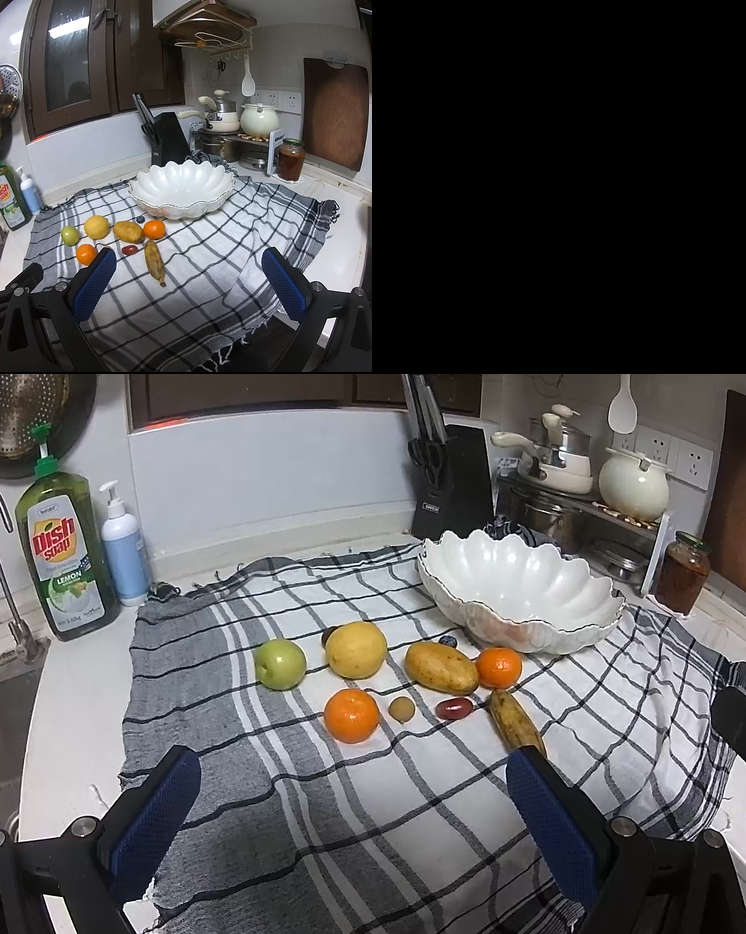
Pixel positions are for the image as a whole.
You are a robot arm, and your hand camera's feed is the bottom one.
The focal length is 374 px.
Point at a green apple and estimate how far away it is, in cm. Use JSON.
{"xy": [280, 663], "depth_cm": 33.5}
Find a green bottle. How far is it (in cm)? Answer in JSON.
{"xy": [67, 557], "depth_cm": 36.6}
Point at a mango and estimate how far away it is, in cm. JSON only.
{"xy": [441, 667], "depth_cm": 34.2}
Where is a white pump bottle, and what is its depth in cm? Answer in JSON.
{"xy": [124, 552], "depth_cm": 44.2}
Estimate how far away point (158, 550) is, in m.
0.535
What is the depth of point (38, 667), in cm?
37.0
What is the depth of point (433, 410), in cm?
51.6
